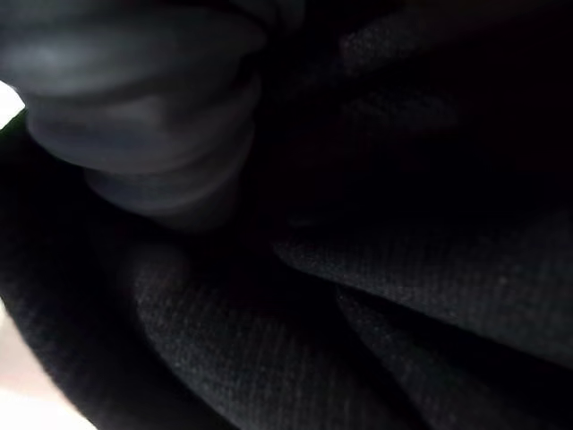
Query: Now find how far the surface at x=228, y=20 is from the surface at x=144, y=151. Use a full sentence.
Result: The surface at x=228, y=20 lies at a distance from the surface at x=144, y=151 of about 0.031 m.
Query: Estimate, in the real 3D scene, the distance from the surface at x=36, y=327 to the surface at x=21, y=290. Use a full sentence.
Result: Going straight from the surface at x=36, y=327 to the surface at x=21, y=290 covers 0.009 m.
Query: How far from the camera would you say the surface at x=144, y=151 is? Use a full sentence.
Result: Seen from the camera, the surface at x=144, y=151 lies at a depth of 0.061 m.
Query: How far into the scene is the surface at x=36, y=327, counting from the camera? Use a full sentence.
Result: The surface at x=36, y=327 lies at roughly 0.063 m from the camera.
